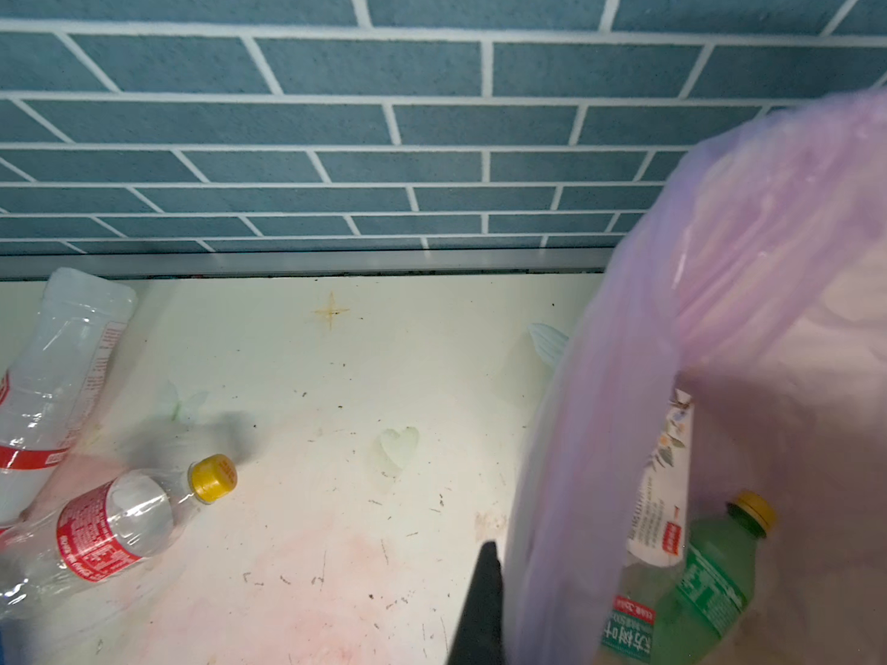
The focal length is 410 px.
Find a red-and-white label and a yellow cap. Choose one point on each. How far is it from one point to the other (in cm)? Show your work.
Red-and-white label: at (95, 557), depth ≈ 27.8 cm
Yellow cap: at (212, 474), depth ≈ 31.2 cm
Offset in the image plane ≈ 7.0 cm
Depth offset = 31.2 − 27.8 = 3.4 cm
Straight-line distance = √(offset in the image plane² + depth offset²) = √(7.0² + 3.4²) = 7.8 cm
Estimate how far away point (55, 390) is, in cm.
32.1
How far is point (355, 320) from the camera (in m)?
0.41
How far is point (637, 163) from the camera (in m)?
0.31
